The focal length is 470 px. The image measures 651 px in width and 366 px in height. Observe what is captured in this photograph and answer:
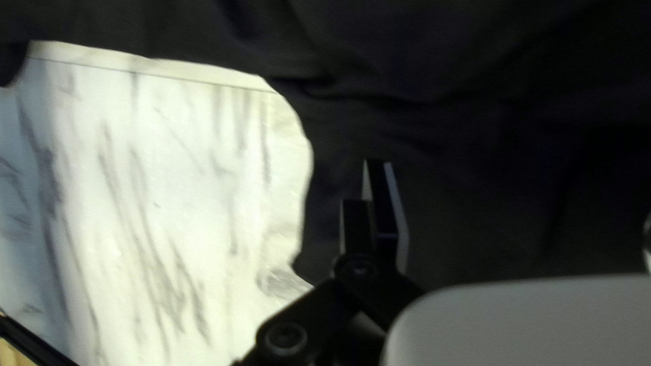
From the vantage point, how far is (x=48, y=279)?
1.600 feet

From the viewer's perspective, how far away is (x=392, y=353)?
0.252 ft

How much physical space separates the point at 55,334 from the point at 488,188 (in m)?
0.493

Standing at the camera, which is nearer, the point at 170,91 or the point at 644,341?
the point at 644,341

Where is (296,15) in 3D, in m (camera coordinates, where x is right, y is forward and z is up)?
(-0.014, 0.226, 0.079)

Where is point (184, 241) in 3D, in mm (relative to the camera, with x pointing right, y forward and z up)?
(-105, 356, -44)

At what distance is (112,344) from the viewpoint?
17.46 inches

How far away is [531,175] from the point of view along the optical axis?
189 millimetres

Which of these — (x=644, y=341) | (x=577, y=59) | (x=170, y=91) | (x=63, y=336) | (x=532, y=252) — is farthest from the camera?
(x=63, y=336)

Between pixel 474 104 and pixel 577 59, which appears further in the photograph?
pixel 474 104

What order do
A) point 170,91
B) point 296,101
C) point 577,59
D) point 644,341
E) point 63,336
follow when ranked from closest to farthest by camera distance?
point 644,341, point 577,59, point 296,101, point 170,91, point 63,336

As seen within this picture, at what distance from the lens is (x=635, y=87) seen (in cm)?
16.4

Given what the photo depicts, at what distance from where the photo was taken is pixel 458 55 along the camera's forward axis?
188mm

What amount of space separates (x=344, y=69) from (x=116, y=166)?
0.808 feet

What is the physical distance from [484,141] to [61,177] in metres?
0.386

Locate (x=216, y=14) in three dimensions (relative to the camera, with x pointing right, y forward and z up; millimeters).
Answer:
(-54, 239, 84)

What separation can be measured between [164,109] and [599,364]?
31.9 centimetres

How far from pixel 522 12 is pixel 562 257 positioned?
0.095m

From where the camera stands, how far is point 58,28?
37.2 cm

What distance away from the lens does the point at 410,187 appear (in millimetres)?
218

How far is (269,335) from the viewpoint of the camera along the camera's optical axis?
0.097 m

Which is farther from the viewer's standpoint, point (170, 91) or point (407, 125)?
point (170, 91)

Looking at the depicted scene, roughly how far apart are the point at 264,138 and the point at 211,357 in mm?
184
